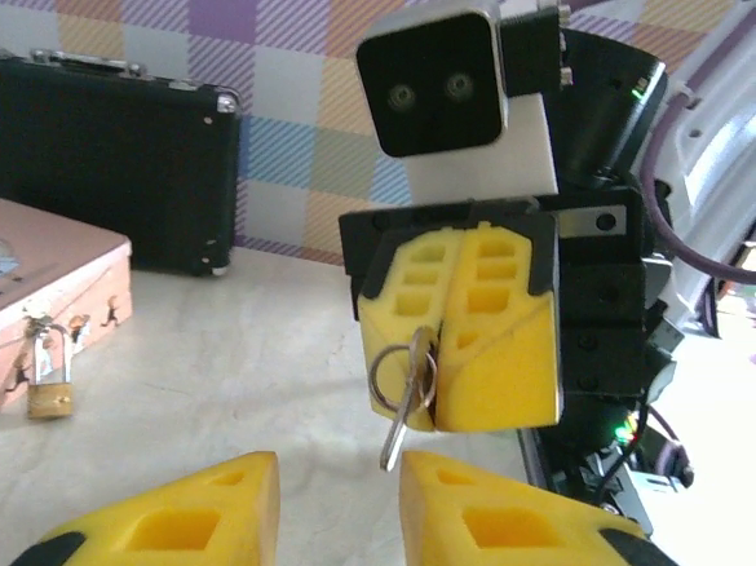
Q1. Would pushing the small brass padlock at pixel (49, 375) toward the key at pixel (403, 410) send it rightward in this image?
(a) yes
(b) no
A1. (a)

Q2. Were the wrist camera rolled upside down about its lens axis, would the small brass padlock at pixel (49, 375) show up to the right or left of the key at pixel (403, 410)?
(a) right
(b) left
A2. (a)

Q3. Moving the key at pixel (403, 410) and the small brass padlock at pixel (49, 375) only sideways so that one eclipses the other as seen from the camera, which gets eclipsed, the small brass padlock at pixel (49, 375) or the key at pixel (403, 410)?
(a) the key
(b) the small brass padlock
A3. (b)

Q4. Judging sizes from this photo as if everything were the same distance away, would you underestimate or overestimate the size of the small brass padlock at pixel (49, 375) relative to the key at pixel (403, 410)?
(a) overestimate
(b) underestimate
A4. (b)

